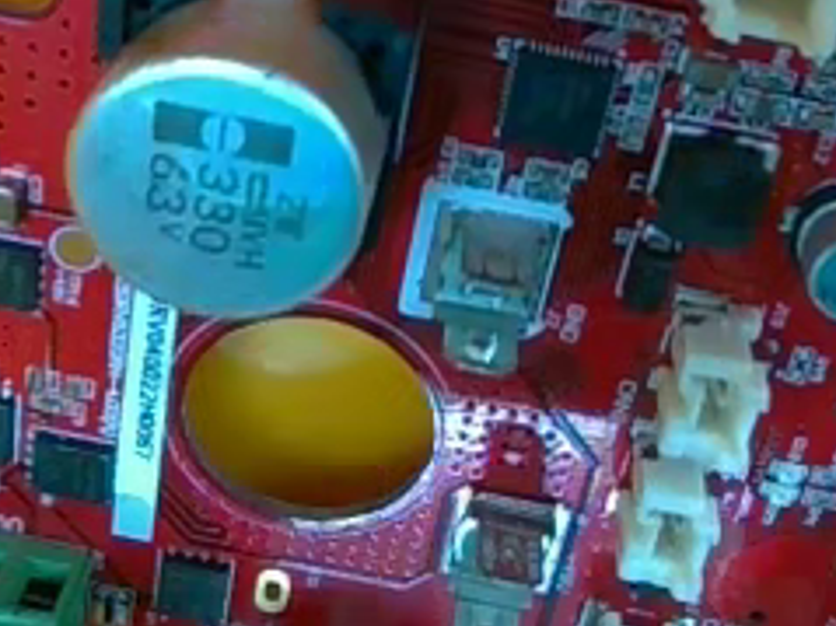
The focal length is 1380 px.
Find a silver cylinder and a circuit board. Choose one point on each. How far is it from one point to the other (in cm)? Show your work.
Silver cylinder: at (236, 152), depth ≈ 7.6 cm
Circuit board: at (648, 260), depth ≈ 9.3 cm
Difference in the image plane ≈ 2.6 cm
Depth difference = 9.3 - 7.6 = 1.7 cm
Distance = sqrt(difference in the image plane^2 + depth difference^2) = sqrt(2.6^2 + 1.7^2) = 3.1 cm
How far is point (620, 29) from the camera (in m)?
0.09
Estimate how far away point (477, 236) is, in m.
0.09
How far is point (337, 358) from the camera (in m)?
0.10
